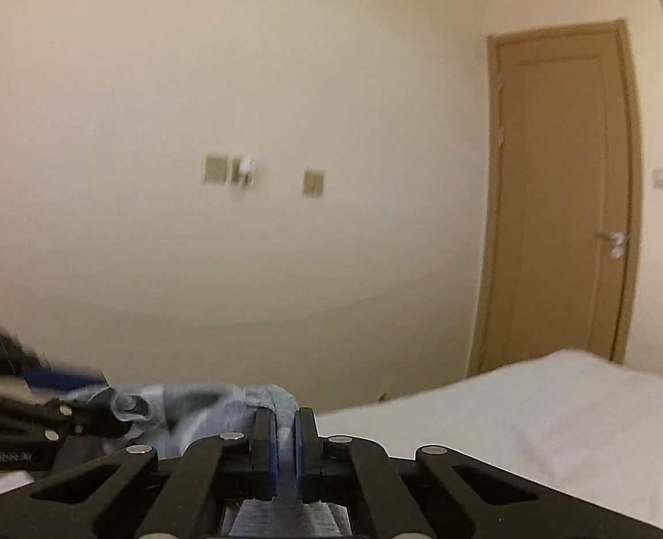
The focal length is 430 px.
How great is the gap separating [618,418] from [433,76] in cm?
183.8

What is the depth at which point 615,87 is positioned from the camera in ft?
5.761

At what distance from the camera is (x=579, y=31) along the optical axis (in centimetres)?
184.7

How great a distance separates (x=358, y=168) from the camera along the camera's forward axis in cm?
172.0

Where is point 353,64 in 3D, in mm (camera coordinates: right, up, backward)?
(105, 856, -1647)

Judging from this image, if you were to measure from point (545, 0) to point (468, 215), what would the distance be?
1.478 m

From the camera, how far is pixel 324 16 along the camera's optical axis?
5.007 ft

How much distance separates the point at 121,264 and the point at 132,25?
76.2 centimetres

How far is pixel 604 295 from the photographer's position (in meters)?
1.863

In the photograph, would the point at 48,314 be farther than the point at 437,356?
No

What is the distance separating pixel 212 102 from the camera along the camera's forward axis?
1.292m

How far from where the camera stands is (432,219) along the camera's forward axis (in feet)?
6.787

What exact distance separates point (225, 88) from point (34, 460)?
1389 mm

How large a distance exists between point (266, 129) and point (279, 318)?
2.238 ft

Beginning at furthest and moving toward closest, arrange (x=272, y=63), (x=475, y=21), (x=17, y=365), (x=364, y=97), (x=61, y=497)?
1. (x=475, y=21)
2. (x=364, y=97)
3. (x=272, y=63)
4. (x=17, y=365)
5. (x=61, y=497)

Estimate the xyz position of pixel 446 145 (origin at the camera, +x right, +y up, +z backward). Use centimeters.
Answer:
(60.1, 64.9, -210.7)

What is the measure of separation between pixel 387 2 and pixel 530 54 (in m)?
0.985

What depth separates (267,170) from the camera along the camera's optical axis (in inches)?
57.26

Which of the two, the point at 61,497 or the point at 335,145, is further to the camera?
the point at 335,145

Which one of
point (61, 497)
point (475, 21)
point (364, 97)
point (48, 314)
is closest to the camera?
point (61, 497)

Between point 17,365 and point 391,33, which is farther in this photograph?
point 391,33

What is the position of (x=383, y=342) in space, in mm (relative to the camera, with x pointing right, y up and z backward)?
(240, -328, -1930)

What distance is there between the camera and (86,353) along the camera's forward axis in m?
1.118
